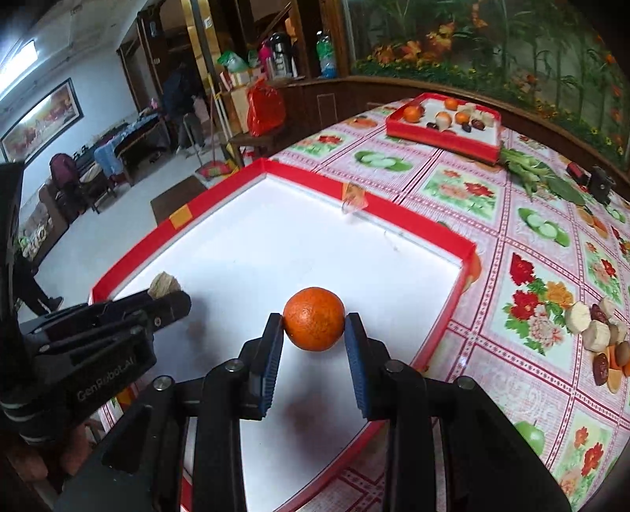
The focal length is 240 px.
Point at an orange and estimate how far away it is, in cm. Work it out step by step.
Pixel: (314, 315)
Endpoints: (313, 287), (313, 351)
Span in pixels = 351 - 287 = 64 px
Physical span ≈ 3.1 cm
Depth = focal length * physical span / span in pixels = 240 * 3.1 / 64 = 11.6 cm
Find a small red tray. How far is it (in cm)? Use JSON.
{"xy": [462, 143], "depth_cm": 26.9}
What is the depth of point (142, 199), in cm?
202.7
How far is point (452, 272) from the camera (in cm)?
16.3
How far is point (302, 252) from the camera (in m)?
0.19
